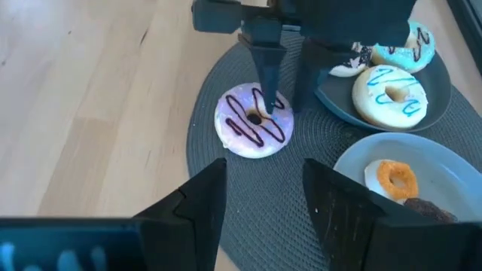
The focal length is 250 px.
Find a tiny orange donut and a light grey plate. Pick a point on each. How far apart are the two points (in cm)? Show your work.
Tiny orange donut: at (394, 170), depth ≈ 24.0 cm
Light grey plate: at (449, 178), depth ≈ 26.2 cm
Difference in the image plane ≈ 7.5 cm
Depth difference = 26.2 − 24.0 = 2.2 cm
Total distance = √(difference in the image plane² + depth difference²) = √(7.5² + 2.2²) = 7.8 cm
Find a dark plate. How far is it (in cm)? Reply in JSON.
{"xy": [334, 92], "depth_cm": 29.6}
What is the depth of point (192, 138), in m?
0.258
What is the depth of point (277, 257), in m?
0.217
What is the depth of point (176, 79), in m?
0.288
